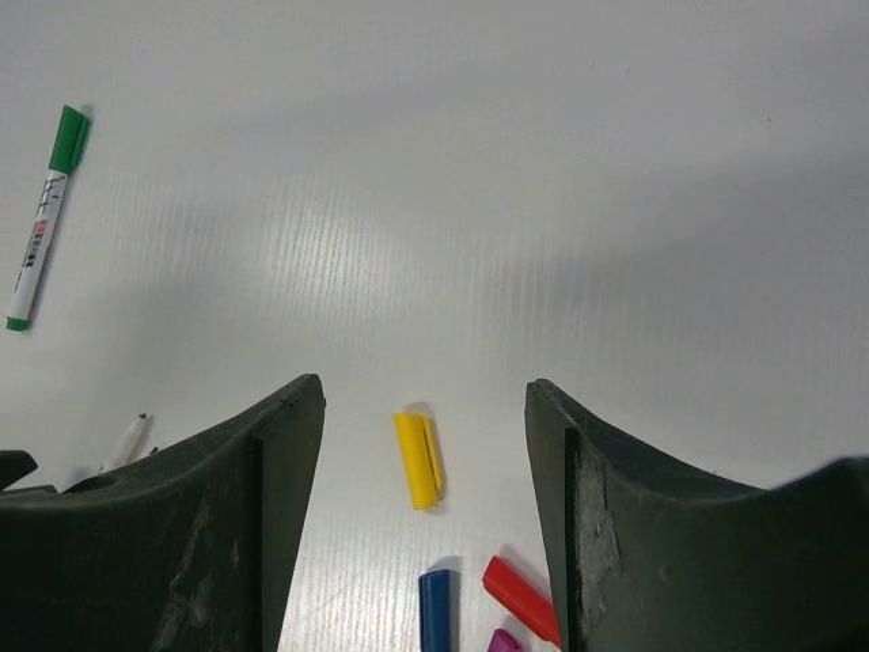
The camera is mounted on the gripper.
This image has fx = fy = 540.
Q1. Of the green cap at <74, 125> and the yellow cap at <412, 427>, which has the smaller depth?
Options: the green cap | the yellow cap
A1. the yellow cap

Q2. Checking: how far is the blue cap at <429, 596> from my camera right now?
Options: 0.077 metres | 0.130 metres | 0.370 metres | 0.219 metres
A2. 0.219 metres

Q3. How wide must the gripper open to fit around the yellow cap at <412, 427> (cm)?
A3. 1.5 centimetres

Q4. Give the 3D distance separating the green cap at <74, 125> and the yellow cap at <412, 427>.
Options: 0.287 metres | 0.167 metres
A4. 0.287 metres

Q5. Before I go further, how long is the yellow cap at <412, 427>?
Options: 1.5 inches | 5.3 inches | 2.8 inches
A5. 1.5 inches

